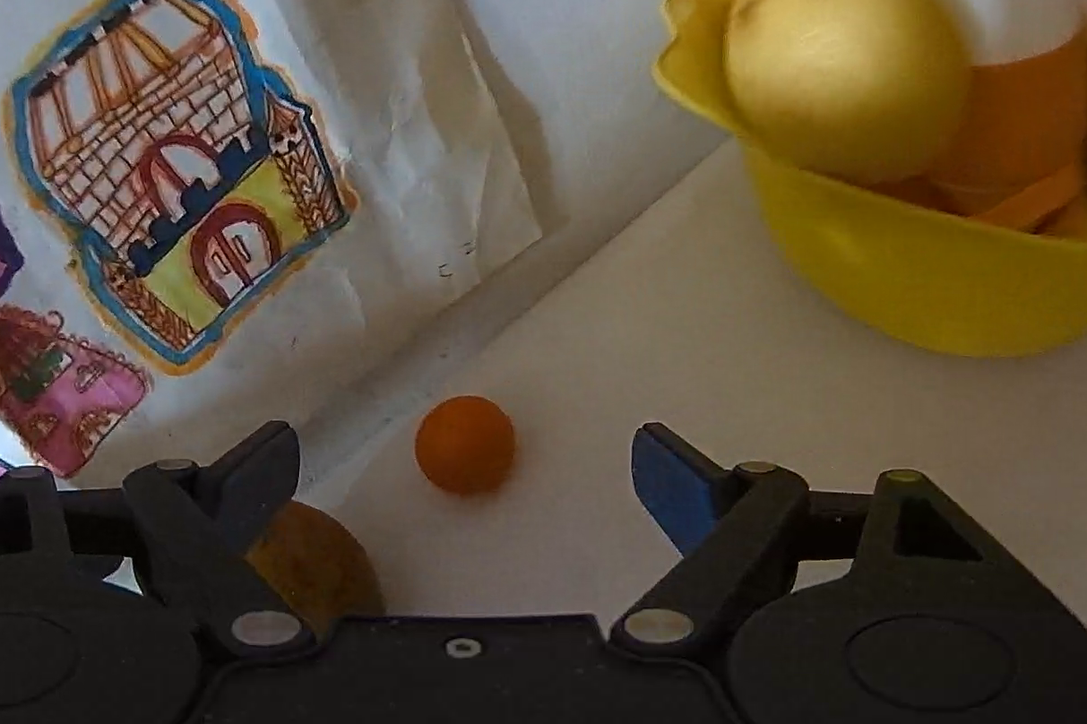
**Planning a pinch grasp on the small round orange fruit located at (463, 445): how wide is it? Answer in a sentence.**
A gripper closing on the small round orange fruit located at (463, 445) needs an opening of about 3.4 centimeters.

